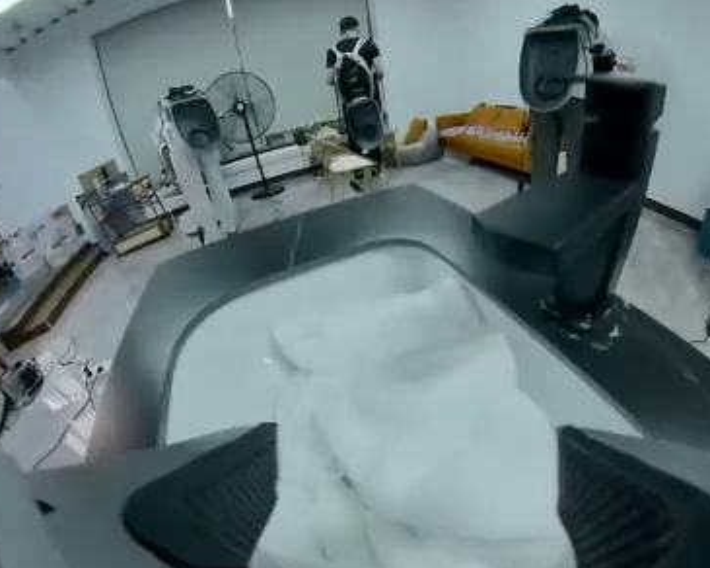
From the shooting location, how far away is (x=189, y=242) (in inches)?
109.59

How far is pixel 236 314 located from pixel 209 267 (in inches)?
4.88

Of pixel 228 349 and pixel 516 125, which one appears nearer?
pixel 228 349

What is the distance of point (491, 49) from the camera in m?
2.67

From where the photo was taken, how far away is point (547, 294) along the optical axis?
225 millimetres

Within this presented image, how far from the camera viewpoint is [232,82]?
2790mm

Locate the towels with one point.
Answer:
[407, 442]

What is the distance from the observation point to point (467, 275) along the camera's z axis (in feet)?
0.92

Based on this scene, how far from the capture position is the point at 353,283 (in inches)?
14.05

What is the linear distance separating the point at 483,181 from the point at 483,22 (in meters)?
2.15

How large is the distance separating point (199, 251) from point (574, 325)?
0.52 meters

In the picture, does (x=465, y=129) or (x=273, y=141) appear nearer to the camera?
(x=465, y=129)

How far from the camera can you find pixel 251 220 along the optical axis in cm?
284.8

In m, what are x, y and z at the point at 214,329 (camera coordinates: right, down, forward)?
(-0.156, 0.050, 0.317)

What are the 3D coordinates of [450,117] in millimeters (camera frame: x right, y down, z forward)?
(1147, -2132, 3282)

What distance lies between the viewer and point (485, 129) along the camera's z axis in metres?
2.83

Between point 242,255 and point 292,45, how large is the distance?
421.8cm

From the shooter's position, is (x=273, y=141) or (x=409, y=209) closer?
(x=409, y=209)

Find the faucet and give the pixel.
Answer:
[582,226]
